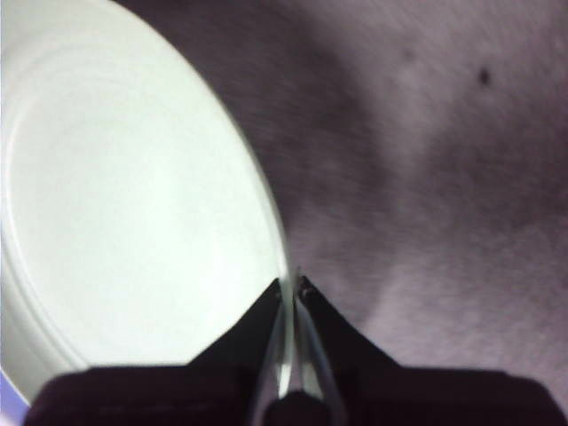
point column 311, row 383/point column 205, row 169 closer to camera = point column 311, row 383
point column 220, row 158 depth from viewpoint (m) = 0.14
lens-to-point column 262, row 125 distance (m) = 0.16
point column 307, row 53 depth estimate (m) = 0.15
